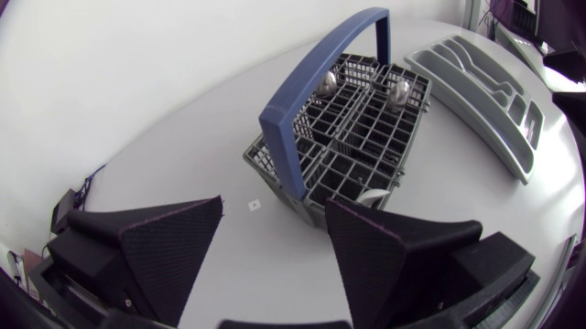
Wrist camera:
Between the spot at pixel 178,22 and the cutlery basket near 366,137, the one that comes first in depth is the cutlery basket near 366,137.
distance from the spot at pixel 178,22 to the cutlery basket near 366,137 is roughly 48.5 centimetres
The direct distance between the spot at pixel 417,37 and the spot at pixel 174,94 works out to 74.9 centimetres.
